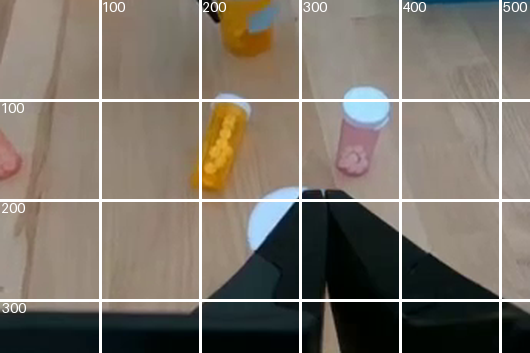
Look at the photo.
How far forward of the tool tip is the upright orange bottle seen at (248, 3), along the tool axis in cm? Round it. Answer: 25 centimeters
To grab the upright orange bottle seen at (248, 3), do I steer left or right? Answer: left
